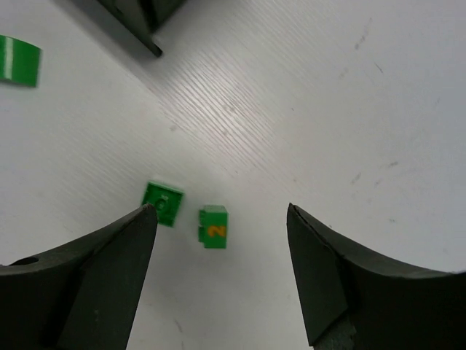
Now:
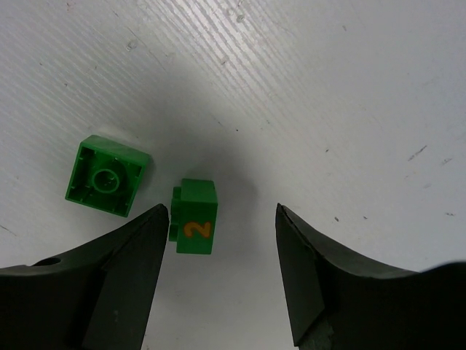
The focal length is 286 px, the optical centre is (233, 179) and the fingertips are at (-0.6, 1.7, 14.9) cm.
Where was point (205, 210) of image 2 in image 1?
[219, 218]
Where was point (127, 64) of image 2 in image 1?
[171, 139]
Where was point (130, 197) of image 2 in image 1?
[175, 214]
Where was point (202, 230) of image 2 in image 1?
[219, 231]
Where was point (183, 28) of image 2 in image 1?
[201, 117]
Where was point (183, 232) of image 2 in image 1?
[207, 234]
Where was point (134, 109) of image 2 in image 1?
[175, 164]
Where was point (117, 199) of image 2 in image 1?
[167, 215]
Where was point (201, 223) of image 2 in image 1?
[218, 226]
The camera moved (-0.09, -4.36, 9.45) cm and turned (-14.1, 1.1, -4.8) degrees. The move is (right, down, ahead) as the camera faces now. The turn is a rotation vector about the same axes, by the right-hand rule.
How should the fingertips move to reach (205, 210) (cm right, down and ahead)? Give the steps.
In image 1: (219, 218)
Lens distortion: small
With the camera's turn undone = (219, 218) rotated by (14.1, -1.1, 4.8) degrees = (213, 146)
Disparity in y = 146 - 210 = -64 px
Pixels from centre = 146 - 179 = -33 px
Depth = (focal length · move down - pixels from centre · move ahead) / disparity = (286 · (-4.36) - (-33) · 9.45) / (-64) = (-1246.96 - (-311.85)) / (-64) = -935.11 / (-64) = 14.6 cm
Right of the camera = (x - centre x) · depth / focal length = (205 - 233) · 14.6 / 286 = -1.4 cm
Down from the camera = (y - centre y) · depth / focal length = (210 - 179) · 14.6 / 286 = 1.6 cm
From the fingertips = (right, down, depth) - fingertips = (-1.4, 1.6, 14.6) - (-0.6, 1.7, 14.9) = (-0.8, -0.1, -0.3) cm
Is that point where the fingertips would close? yes
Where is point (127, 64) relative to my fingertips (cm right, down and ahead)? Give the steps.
In image 1: (171, 139)
Lens distortion: small
With the camera's turn undone = (171, 139) rotated by (14.1, -1.1, 4.8) degrees = (168, 57)
Disparity in x = 168 - 127 = 41 px
Pixels from centre = 168 - 233 = -65 px
Depth = (focal length · move right - pixels from centre · move ahead) / disparity = (286 · (-0.09) - (-65) · 9.45) / 41 = (-25.74 - (-614.25)) / 41 = 588.51 / 41 = 14.4 cm
Right of the camera = (x - centre x) · depth / focal length = (127 - 233) · 14.4 / 286 = -5.3 cm
Down from the camera = (y - centre y) · depth / focal length = (64 - 179) · 14.4 / 286 = -5.8 cm
From the fingertips = (right, down, depth) - fingertips = (-5.3, -5.8, 14.4) - (-0.6, 1.7, 14.9) = (-4.7, -7.5, -0.5) cm
Is that point where the fingertips would close? no
